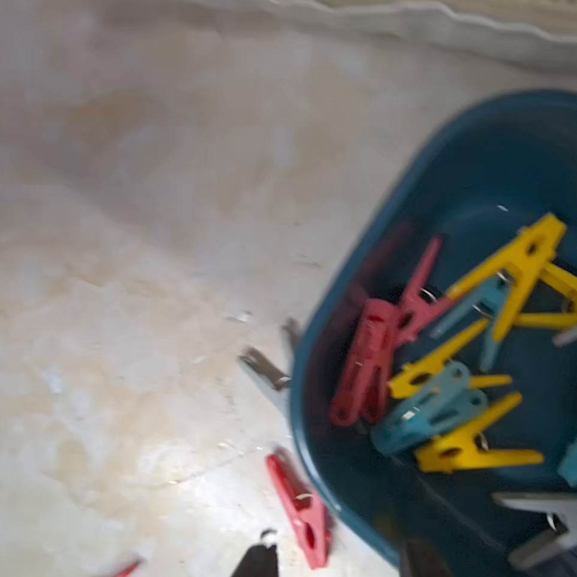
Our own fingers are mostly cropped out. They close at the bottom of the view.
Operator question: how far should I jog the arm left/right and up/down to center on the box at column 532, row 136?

78 mm to the right / 86 mm up.

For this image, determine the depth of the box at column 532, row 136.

Around 161 mm.

